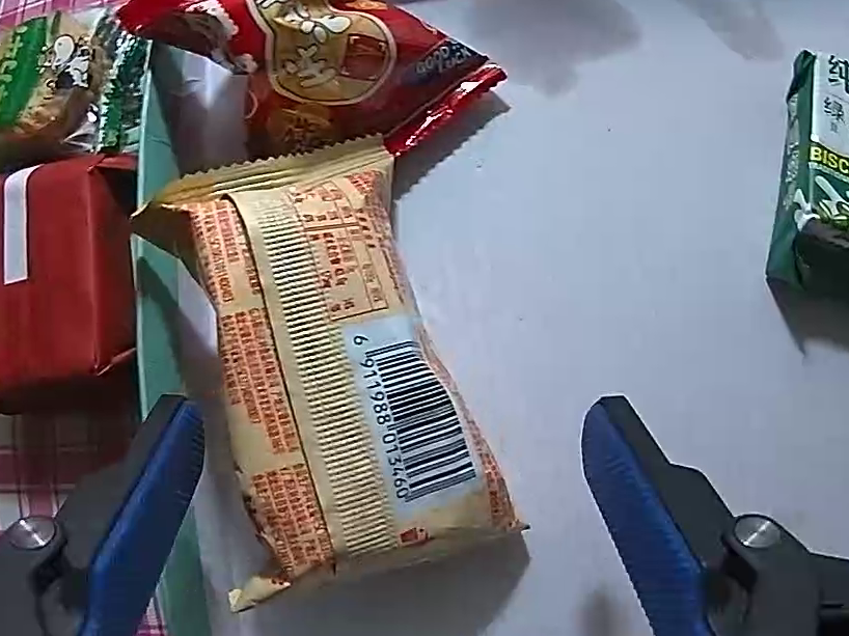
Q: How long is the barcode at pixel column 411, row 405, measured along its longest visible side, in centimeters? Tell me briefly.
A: A ruler laid along the barcode at pixel column 411, row 405 would read about 3.2 cm.
